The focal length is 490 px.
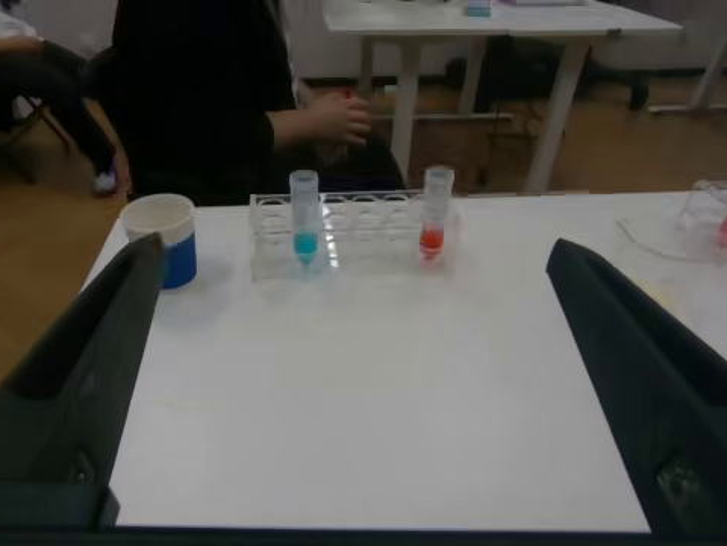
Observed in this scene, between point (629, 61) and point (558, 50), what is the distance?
2.085 feet

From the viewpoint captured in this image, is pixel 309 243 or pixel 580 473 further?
pixel 309 243

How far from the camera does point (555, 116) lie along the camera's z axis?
6.341ft

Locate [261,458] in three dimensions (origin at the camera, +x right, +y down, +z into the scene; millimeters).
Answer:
(-83, 150, 388)

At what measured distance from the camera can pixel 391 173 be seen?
135.2cm

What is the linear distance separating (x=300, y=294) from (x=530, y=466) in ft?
0.92

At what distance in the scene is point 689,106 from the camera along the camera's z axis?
10.230 ft

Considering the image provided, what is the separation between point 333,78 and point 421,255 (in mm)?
3133

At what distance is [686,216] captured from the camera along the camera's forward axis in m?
0.69

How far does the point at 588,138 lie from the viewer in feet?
9.04

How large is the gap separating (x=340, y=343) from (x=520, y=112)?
2904mm

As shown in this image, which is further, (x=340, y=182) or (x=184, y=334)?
(x=340, y=182)

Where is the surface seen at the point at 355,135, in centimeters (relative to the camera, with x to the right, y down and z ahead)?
(-2.0, -29.4, 105.1)

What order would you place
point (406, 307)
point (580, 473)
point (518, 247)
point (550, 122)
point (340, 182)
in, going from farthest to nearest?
point (550, 122) > point (340, 182) > point (518, 247) > point (406, 307) > point (580, 473)

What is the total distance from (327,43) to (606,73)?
1767 millimetres

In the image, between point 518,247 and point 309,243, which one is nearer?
point 309,243

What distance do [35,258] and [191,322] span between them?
1.58 meters

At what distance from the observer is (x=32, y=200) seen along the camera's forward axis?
6.531ft

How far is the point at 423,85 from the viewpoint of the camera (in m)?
3.38

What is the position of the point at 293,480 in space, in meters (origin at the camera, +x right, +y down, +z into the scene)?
(-0.055, 0.161, 0.377)

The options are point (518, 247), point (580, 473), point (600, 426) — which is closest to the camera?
point (580, 473)

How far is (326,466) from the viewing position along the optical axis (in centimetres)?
38.9

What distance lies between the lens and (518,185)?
2297 millimetres
